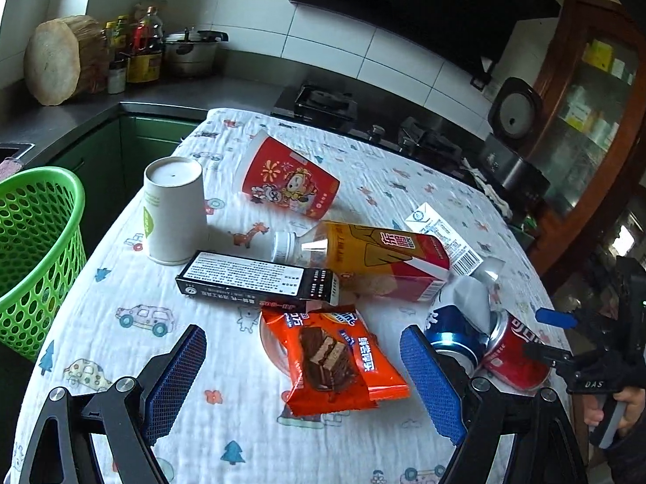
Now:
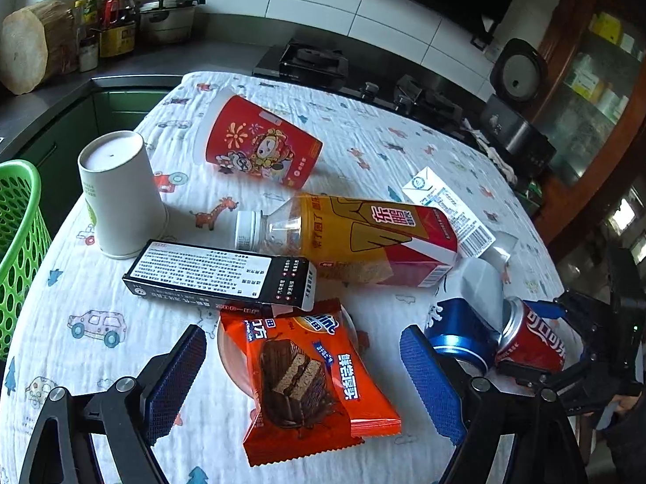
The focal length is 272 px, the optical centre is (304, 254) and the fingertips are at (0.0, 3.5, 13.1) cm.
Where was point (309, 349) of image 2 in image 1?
[335, 334]
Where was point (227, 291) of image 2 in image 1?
[271, 290]
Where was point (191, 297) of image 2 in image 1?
[240, 295]
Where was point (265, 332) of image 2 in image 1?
[301, 321]
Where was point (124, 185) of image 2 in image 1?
[182, 202]
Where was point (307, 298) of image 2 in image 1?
[333, 297]
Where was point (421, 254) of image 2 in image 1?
[419, 270]
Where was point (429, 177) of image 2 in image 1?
[427, 211]
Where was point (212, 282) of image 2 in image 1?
[257, 284]
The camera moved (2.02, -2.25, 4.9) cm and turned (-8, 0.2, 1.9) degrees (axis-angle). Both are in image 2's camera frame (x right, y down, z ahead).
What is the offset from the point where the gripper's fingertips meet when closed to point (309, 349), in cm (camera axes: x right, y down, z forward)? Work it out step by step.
In image 1: (335, 334)
Lens distortion: small
Corrected for the turn = (335, 334) rotated by (8, -0.2, -1.9) degrees = (335, 293)
Shift in y = 293 − 349 = -56 px
Pixels from centre = 293 − 254 = 39 px
Depth = (focal length × move down − pixels from centre × move ahead) ÷ shift = (272 × (-2.25) − 39 × 4.9) ÷ (-56) = (-612 − 191.1) ÷ (-56) = -803.1 ÷ (-56) = 14.3 cm
Right of the camera ≈ 0.3 cm
Down from the camera ≈ 5.2 cm
Offset = (right, down, depth) − fingertips = (0.3, 5.2, 14.3) − (0.0, 3.5, 13.1) = (0.3, 1.7, 1.2) cm
Between the fingers? no
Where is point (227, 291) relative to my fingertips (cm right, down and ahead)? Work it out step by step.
In image 1: (271, 290)
Lens distortion: small
Corrected for the turn = (271, 290) rotated by (8, -0.2, -1.9) degrees = (271, 253)
Shift in x = 271 − 227 = 44 px
Pixels from centre = 271 − 304 = -33 px
Depth = (focal length × move right − pixels from centre × move ahead) ÷ shift = (272 × 2.02 − (-33) × 4.9) ÷ 44 = (549.44 − (-161.7)) ÷ 44 = 711.14 ÷ 44 = 16.2 cm
Right of the camera = (x − centre x) × depth ÷ focal length = (227 − 304) × 16.2 ÷ 272 = -4.6 cm
Down from the camera = (y − centre y) × depth ÷ focal length = (291 − 254) × 16.2 ÷ 272 = 2.2 cm
Offset = (right, down, depth) − fingertips = (-4.6, 2.2, 16.2) − (0.0, 3.5, 13.1) = (-4.6, -1.3, 3.1) cm
Between the fingers? no
